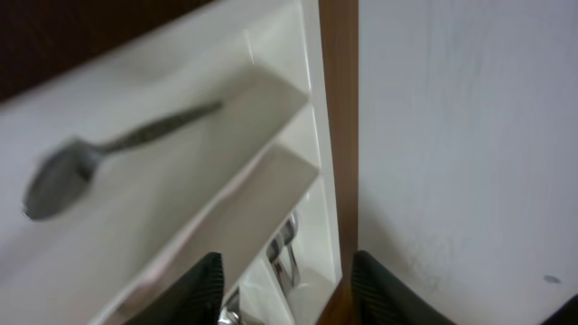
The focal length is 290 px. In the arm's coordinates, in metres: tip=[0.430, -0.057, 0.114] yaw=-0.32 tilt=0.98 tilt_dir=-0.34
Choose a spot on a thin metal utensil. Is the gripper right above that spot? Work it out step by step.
Thin metal utensil: pixel (67, 171)
Going straight down, the gripper lands at: (101, 167)
Error right in the image ≈ -0.015 m
Error up in the image ≈ 0.004 m
Image right, in the arm's axes = (cos(yaw), sin(yaw)) = (cos(-0.32), sin(-0.32)) = (0.949, -0.315)
Image up, in the arm's axes = (-sin(yaw), cos(yaw)) = (0.315, 0.949)
Move = error right × image right + error up × image up = -0.015 × (0.949, -0.315) + 0.004 × (0.315, 0.949) = (-0.013, 0.009) m
Goal = tip + move = (0.430, -0.057) + (-0.013, 0.009) = (0.417, -0.048) m
Distance to move = √((-0.013)² + 0.009²) = 0.016 m
Lined up (within 0.02 m)? 0.016 < 0.02, so yes
